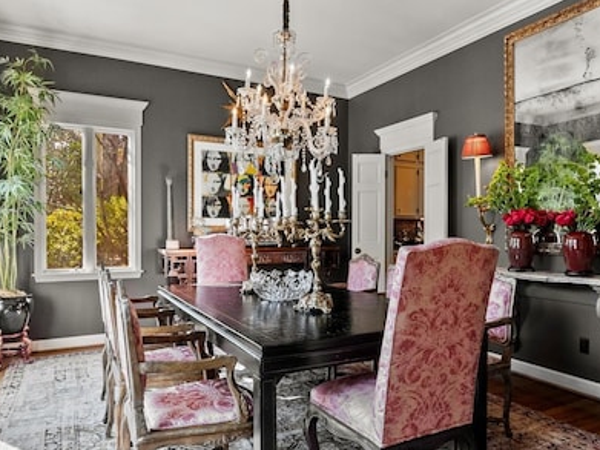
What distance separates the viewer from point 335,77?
6163 mm

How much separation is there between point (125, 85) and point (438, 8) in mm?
3189

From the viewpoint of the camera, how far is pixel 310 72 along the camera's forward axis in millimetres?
5893

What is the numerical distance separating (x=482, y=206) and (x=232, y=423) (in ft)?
9.75

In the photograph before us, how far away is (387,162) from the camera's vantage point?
19.1 feet

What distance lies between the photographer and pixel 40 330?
16.0ft

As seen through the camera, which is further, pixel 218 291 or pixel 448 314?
pixel 218 291

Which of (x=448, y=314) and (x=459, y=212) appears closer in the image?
(x=448, y=314)

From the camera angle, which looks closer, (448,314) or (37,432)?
(448,314)

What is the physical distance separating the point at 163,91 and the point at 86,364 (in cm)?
288

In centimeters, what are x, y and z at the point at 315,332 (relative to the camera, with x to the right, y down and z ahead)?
(7, 44, 199)

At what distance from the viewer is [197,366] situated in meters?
1.88

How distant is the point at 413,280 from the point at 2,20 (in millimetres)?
4700

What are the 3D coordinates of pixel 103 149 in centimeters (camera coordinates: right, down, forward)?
(-198, -76, 517)

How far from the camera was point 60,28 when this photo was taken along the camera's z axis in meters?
4.74

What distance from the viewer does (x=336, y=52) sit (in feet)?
17.4

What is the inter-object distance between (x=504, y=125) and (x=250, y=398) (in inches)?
129

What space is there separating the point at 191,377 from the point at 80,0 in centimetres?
334

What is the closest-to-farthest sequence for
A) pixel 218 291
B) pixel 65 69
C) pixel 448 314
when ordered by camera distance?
pixel 448 314, pixel 218 291, pixel 65 69

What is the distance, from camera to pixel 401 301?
5.33 feet

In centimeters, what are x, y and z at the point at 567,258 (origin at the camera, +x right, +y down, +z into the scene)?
(185, 23, 332)

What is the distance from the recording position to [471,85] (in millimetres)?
4524

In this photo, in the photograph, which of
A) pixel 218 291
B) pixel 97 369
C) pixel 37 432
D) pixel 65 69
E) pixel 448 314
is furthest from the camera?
pixel 65 69
